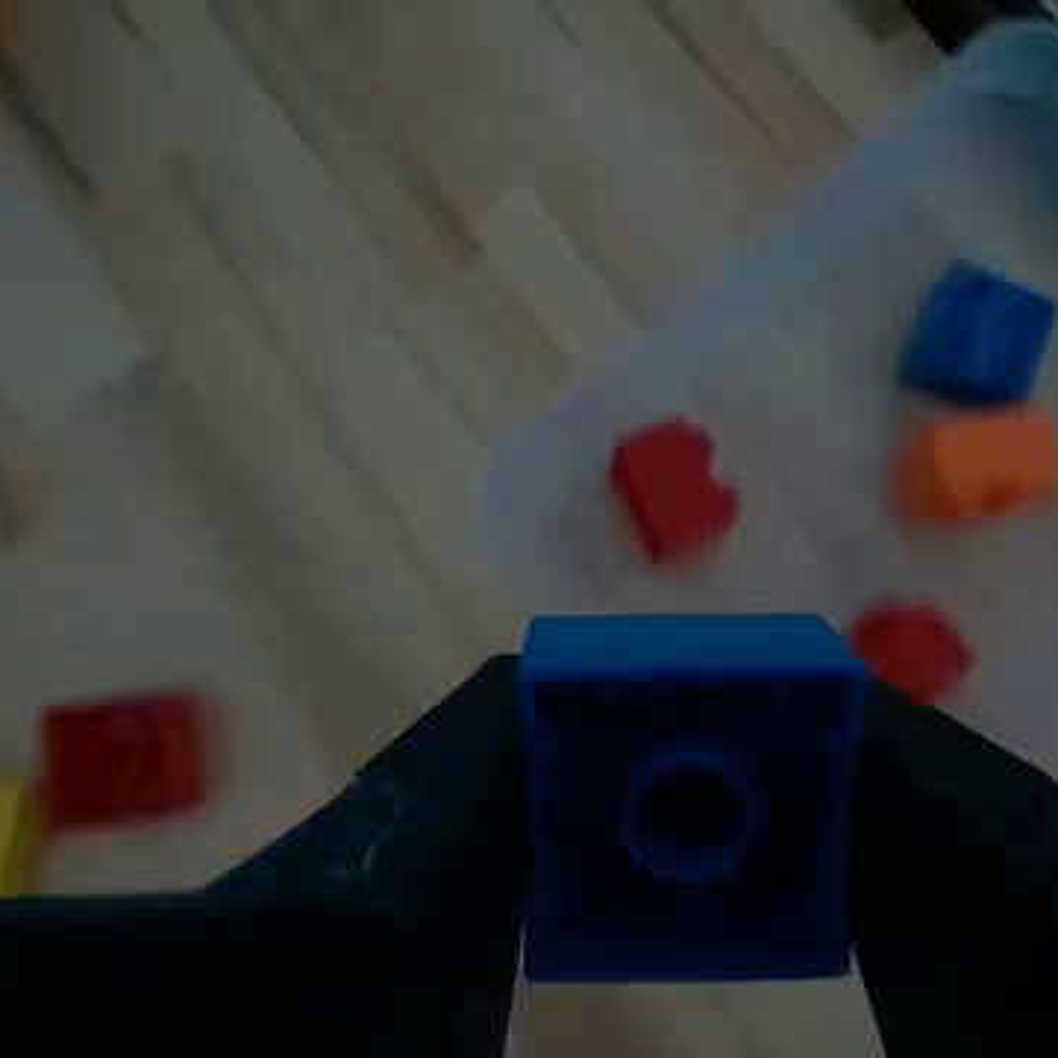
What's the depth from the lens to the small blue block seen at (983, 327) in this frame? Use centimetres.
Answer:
26 cm.
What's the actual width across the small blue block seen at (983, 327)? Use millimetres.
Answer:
34 mm.
